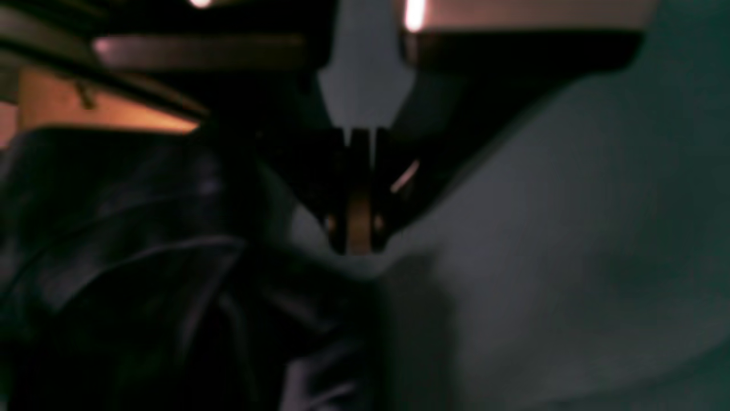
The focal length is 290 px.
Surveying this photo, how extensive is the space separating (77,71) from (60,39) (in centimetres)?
2.7

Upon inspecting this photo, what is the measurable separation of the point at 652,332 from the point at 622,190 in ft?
0.129

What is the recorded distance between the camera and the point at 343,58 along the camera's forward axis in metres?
0.136

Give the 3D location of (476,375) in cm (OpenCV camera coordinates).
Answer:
(3.6, 5.5, 9.9)

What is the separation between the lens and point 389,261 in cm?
11.5

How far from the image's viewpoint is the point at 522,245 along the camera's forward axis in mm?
97

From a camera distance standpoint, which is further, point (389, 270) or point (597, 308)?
point (389, 270)

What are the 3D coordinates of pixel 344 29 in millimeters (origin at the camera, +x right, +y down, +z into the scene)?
(-9, -80, 137)

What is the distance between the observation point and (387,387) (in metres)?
0.110

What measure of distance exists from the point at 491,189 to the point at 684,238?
4.9cm

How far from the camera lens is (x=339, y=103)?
0.134 meters

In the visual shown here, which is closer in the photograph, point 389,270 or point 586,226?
point 586,226

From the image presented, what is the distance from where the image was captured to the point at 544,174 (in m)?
0.098

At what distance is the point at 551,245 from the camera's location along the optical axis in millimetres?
94

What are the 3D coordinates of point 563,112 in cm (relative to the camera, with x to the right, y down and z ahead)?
(6.4, -3.0, 9.8)

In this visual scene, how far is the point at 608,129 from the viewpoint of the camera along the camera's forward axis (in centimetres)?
9.3

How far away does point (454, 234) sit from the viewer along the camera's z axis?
0.348ft

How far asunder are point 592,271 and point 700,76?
0.212 ft

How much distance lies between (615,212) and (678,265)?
20mm
